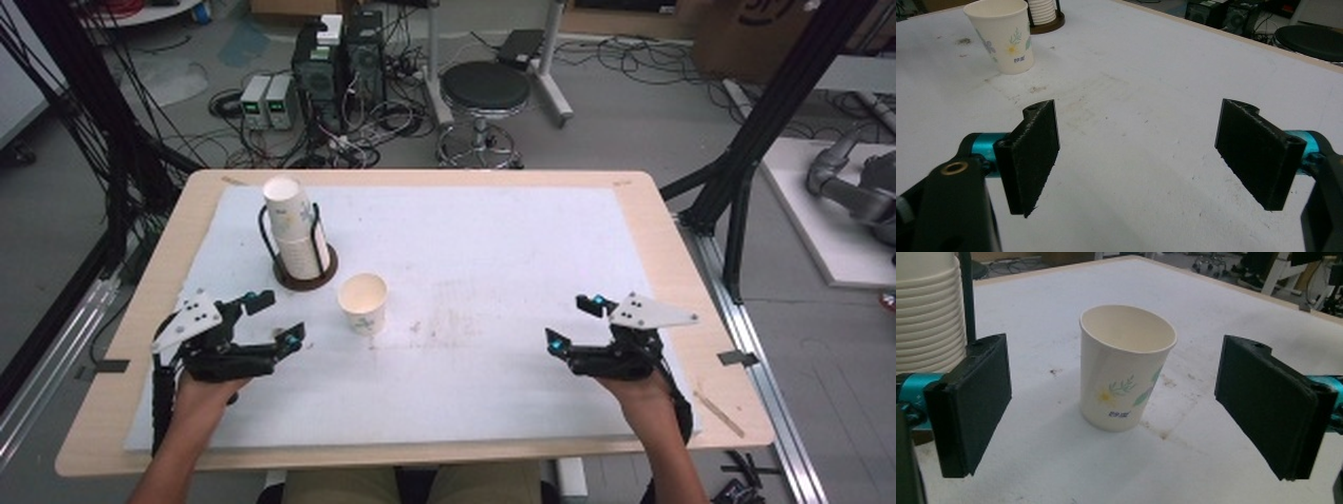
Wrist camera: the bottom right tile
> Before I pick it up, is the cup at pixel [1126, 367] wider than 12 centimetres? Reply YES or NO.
NO
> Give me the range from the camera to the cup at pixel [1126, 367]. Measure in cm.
18.2
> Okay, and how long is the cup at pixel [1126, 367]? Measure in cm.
9.8
